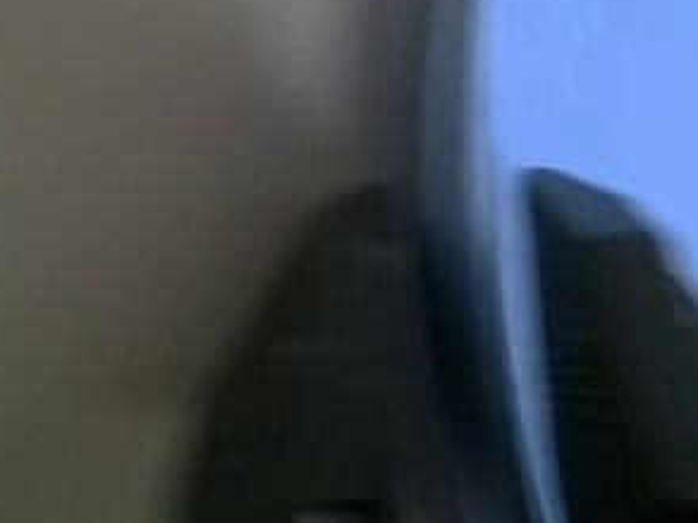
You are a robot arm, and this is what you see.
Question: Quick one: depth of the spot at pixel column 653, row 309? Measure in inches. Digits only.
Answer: 2.9

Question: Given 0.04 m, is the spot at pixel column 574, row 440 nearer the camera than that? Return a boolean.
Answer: false

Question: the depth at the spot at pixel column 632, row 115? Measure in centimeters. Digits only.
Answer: 13.7

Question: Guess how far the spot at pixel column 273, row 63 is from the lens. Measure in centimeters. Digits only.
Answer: 10.3

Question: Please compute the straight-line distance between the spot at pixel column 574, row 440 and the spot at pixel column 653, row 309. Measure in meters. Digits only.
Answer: 0.012

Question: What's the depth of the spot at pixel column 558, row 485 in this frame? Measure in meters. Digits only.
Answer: 0.077

